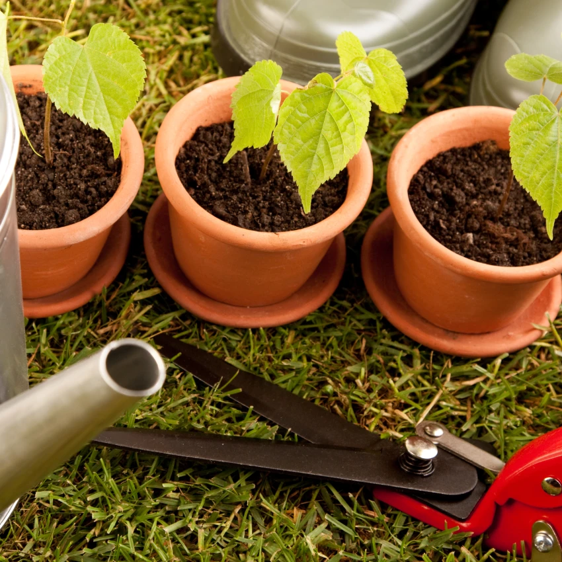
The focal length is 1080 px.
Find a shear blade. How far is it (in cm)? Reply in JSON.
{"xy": [299, 459], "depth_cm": 44.0}
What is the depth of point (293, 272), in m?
0.47
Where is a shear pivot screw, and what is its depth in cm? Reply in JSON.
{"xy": [418, 456], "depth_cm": 43.0}
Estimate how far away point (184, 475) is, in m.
0.45
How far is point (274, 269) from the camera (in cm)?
46.4
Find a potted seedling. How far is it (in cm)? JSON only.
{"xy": [268, 185], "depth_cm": 47.8}
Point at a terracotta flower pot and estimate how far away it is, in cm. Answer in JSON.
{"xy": [84, 235], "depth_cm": 44.3}
